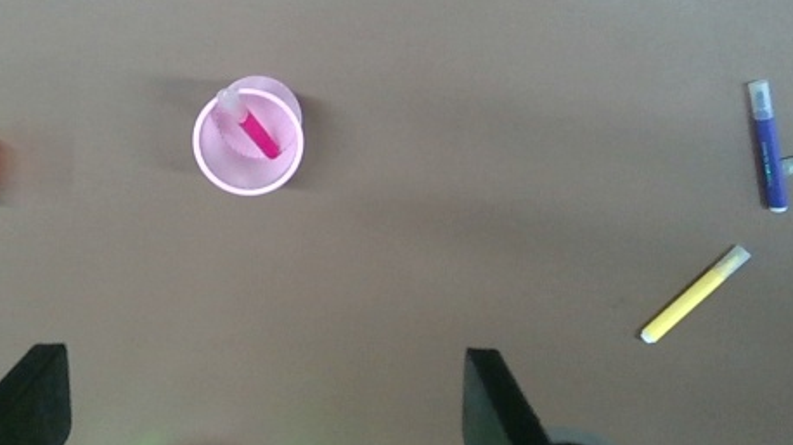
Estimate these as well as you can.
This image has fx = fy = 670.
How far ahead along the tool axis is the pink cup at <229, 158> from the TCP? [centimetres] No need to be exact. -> 44
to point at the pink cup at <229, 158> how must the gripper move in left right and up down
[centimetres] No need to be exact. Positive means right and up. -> [-6, +0]
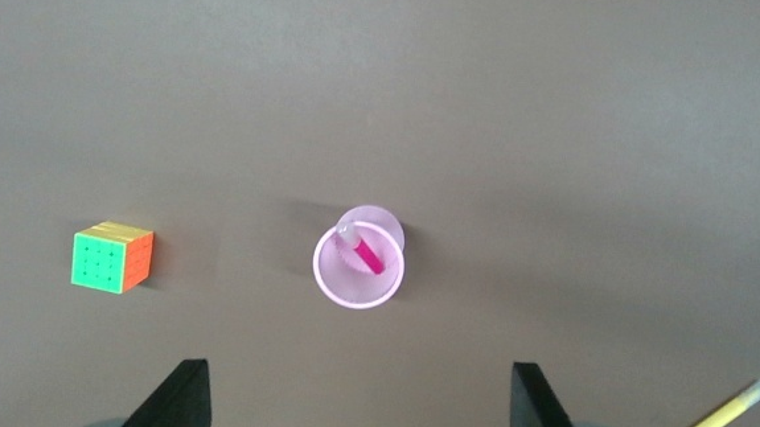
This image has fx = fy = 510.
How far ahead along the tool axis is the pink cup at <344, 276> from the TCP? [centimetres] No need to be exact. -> 38
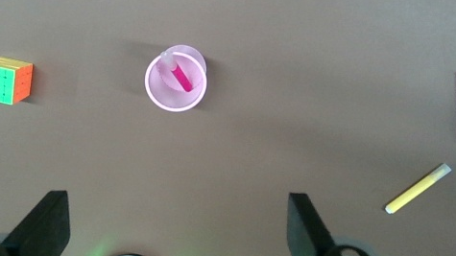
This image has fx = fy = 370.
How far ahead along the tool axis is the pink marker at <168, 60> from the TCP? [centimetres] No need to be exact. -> 43
